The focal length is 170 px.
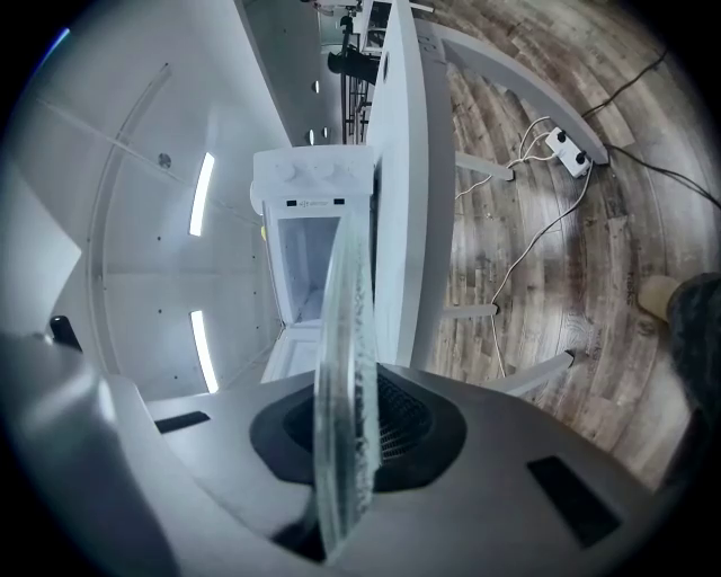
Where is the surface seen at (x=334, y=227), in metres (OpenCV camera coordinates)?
(-0.104, -0.212, 0.604)

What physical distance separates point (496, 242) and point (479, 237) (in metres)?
0.15

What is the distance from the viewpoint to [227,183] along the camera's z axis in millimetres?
2602

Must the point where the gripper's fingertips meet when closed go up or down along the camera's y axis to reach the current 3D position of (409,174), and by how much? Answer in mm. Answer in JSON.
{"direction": "up", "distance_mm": 158}

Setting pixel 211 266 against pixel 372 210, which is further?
pixel 211 266

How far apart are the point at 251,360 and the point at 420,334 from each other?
5.07 metres

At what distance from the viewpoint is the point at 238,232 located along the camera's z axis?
11.092 feet

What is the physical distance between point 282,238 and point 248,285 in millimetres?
4468

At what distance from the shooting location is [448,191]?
15.7 cm

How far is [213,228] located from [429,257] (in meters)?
4.02

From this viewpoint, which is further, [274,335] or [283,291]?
[274,335]

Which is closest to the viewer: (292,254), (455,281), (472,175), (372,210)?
(372,210)

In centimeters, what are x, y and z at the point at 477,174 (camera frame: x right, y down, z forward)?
(73.7, -71.0, 85.8)

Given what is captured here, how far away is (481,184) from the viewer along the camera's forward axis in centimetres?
83.7

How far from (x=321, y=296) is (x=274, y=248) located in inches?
11.95

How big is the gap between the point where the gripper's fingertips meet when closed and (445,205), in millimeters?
176

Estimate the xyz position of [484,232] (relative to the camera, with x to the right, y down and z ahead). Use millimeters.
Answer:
(742, -314, 878)

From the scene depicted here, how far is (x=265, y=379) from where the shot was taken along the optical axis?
30.1cm

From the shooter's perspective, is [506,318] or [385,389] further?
[506,318]

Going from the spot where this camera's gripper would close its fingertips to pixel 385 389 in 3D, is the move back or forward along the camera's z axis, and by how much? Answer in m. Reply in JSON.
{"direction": "back", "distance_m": 0.024}

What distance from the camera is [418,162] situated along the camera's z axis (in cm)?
13.9

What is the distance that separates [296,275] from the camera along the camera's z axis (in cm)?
55.8

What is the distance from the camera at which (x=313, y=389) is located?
74 mm

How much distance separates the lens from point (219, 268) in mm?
2902

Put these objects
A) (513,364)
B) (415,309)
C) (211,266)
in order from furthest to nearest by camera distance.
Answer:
(211,266)
(513,364)
(415,309)

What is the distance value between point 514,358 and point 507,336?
0.12 m

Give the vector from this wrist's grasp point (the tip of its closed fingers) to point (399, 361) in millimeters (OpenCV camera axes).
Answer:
(57, 51, 110)
